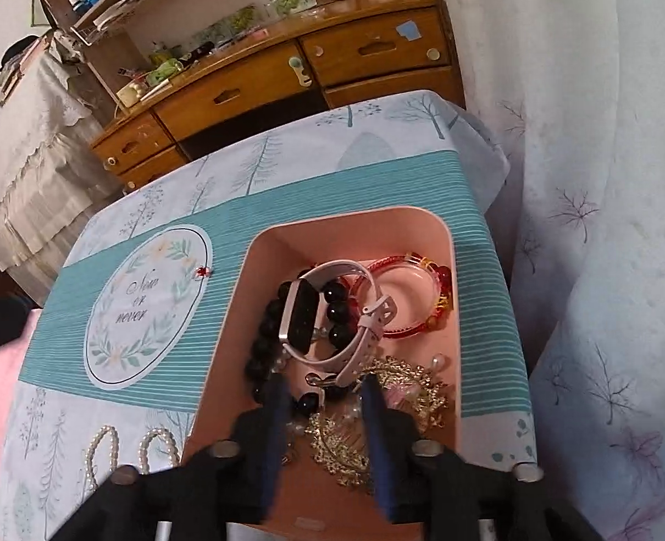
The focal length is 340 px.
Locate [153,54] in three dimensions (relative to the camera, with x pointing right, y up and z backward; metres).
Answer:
(-0.756, 0.962, -1.085)

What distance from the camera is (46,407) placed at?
28.4 cm

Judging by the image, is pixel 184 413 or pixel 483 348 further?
pixel 184 413

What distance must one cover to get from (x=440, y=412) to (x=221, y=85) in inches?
37.27

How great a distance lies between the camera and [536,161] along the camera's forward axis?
0.34 metres

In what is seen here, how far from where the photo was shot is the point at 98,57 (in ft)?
3.01

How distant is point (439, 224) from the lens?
17.8 centimetres

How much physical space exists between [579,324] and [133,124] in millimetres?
1214

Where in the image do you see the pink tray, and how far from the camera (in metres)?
(221, 343), 0.181 metres

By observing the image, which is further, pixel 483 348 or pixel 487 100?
pixel 487 100

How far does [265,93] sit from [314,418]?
34.60 inches

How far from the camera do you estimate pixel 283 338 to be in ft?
0.60

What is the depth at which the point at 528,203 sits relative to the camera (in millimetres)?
398

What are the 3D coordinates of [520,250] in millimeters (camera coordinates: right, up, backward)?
(295, 37, -470)

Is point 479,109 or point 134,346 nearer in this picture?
point 134,346

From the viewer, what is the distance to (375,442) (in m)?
0.08

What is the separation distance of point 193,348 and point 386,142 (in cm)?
27.1

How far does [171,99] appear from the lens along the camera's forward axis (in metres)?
0.83
